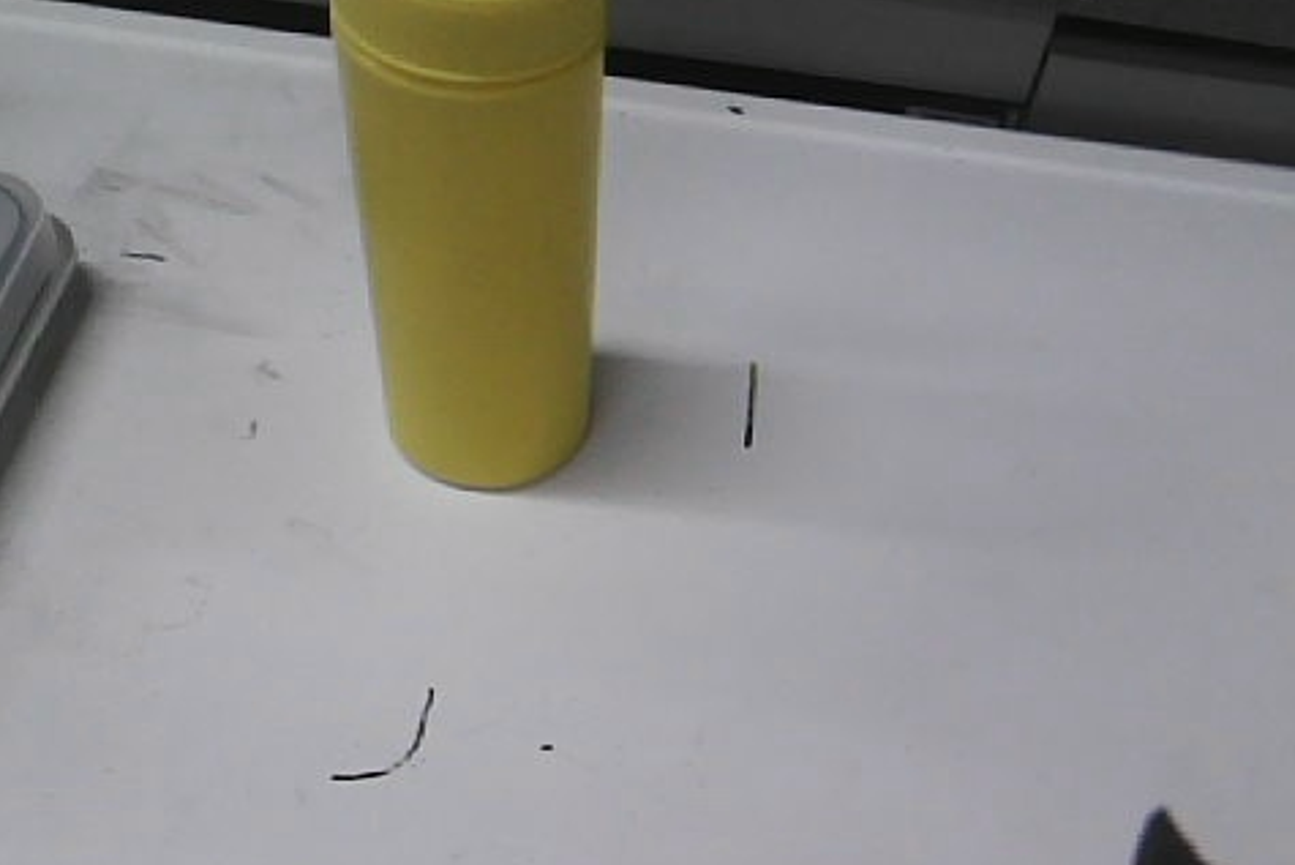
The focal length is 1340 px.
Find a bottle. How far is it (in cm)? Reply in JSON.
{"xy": [473, 77], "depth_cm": 29.4}
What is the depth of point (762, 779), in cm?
37.0
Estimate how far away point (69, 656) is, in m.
0.366
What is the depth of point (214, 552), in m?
0.391
